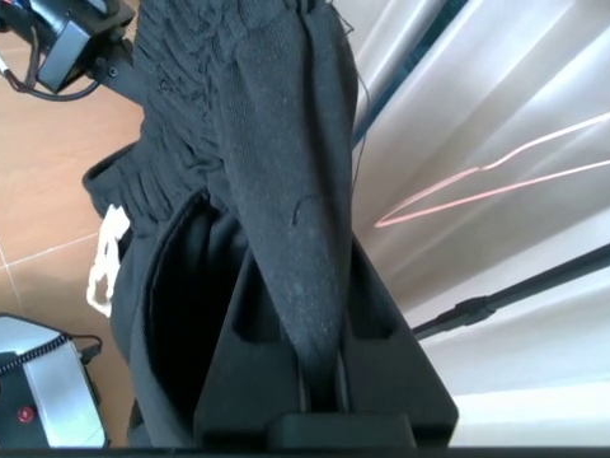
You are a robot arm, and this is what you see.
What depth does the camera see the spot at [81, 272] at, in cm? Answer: 116.0
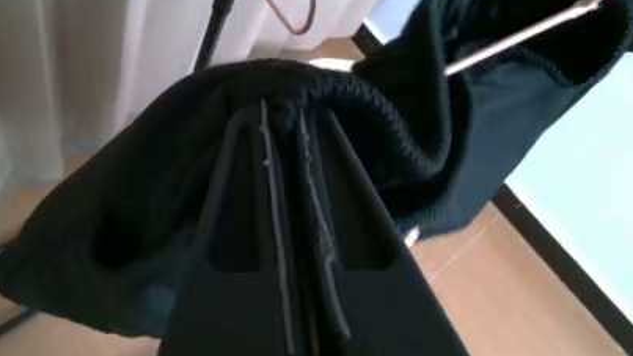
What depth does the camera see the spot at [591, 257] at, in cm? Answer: 153.1
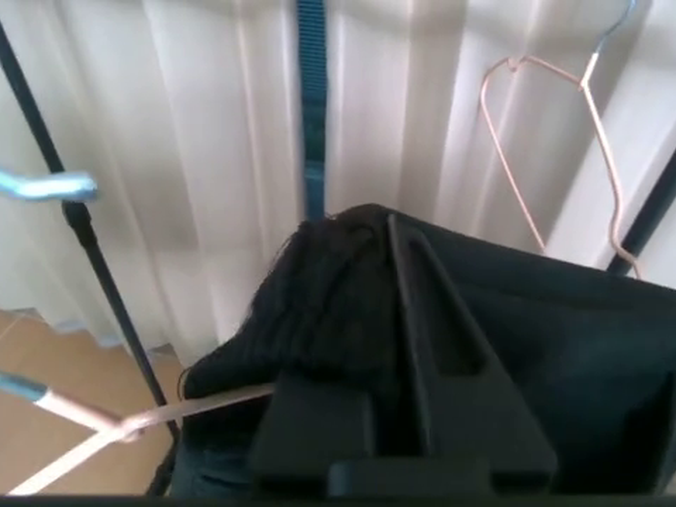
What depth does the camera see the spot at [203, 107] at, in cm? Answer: 69.4
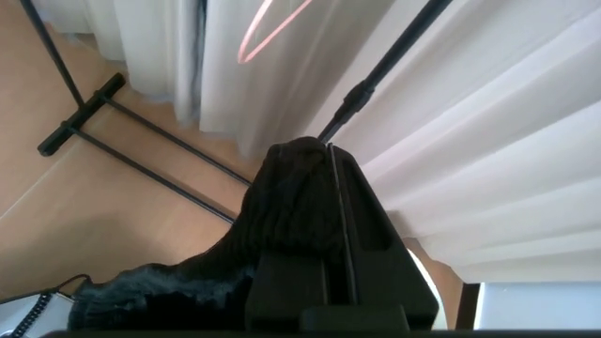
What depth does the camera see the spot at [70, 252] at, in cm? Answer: 92.1
